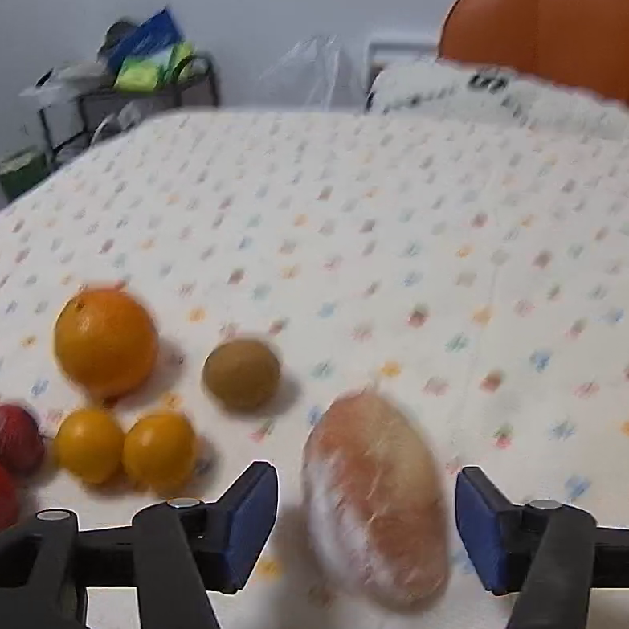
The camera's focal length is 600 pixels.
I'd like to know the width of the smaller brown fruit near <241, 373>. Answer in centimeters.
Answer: approximately 2.6 centimetres
